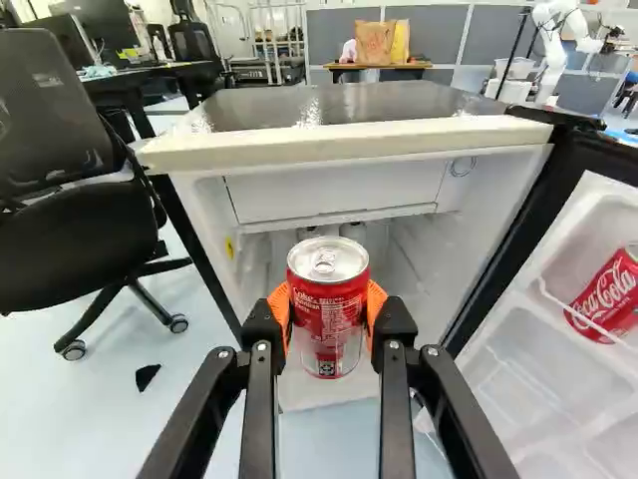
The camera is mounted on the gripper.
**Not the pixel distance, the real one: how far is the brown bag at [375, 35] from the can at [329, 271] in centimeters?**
268.3

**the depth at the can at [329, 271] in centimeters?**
15.7

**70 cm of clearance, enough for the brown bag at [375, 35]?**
yes

